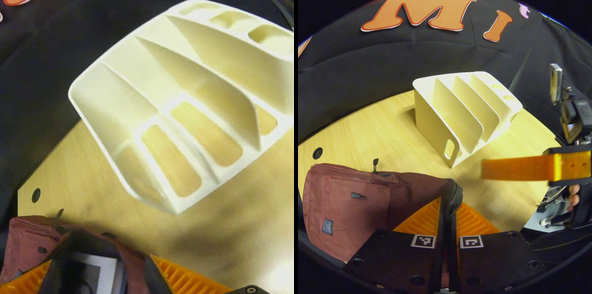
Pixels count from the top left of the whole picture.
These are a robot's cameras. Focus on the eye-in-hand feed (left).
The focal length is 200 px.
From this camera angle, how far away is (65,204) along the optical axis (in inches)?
17.46

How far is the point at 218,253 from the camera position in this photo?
224 millimetres

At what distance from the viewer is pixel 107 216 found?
35.9 cm

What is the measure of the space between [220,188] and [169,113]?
196 millimetres

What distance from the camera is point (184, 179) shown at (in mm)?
312

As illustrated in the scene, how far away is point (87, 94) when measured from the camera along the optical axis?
32.1cm

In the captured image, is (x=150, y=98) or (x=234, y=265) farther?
(x=150, y=98)

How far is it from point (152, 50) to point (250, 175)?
0.272 m

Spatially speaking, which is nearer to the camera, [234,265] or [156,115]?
[234,265]

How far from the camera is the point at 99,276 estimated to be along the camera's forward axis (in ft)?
0.793

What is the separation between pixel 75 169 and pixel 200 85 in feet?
1.244

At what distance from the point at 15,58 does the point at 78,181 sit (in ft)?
1.222

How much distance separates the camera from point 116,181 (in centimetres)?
39.4

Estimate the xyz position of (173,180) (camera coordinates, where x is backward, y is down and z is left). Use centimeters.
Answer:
(-32.0, 5.9, -4.5)

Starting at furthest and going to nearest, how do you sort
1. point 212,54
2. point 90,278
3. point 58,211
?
1. point 58,211
2. point 212,54
3. point 90,278

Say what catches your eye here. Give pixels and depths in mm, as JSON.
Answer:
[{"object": "schoolbag", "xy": [30, 242], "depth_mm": 300}]

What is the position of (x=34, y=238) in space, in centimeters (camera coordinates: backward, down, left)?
(-29.9, 19.9, 21.0)

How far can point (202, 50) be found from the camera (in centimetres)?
32.2
